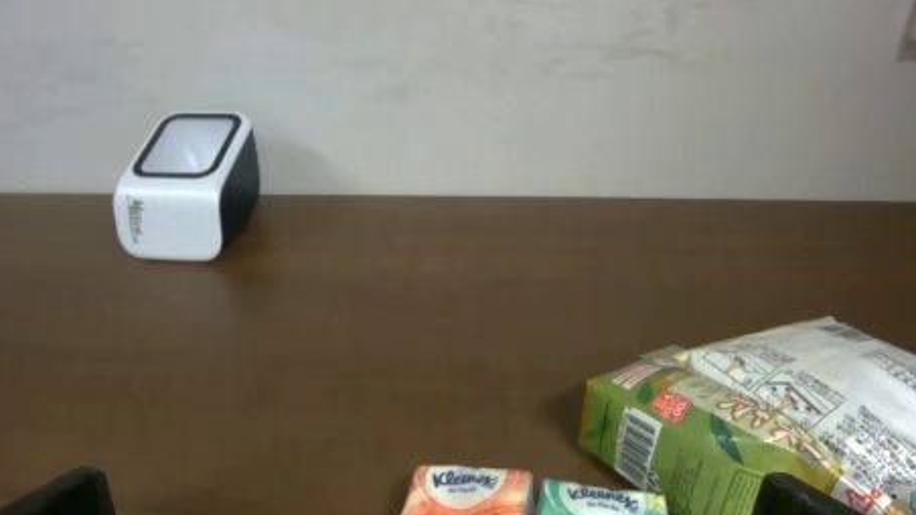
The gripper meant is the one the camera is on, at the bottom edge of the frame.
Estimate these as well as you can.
Side offset from my fingertips to the pale snack bag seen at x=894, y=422 (cm)? Answer in a sentence.
It comes to 19.8 centimetres right.

How far from the tips of my gripper is the green carton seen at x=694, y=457 (cm)? Tell me briefly.
My estimate: 21.4 centimetres.

Still short of the pale snack bag after the jaws advance 9 centimetres straight ahead?
Yep

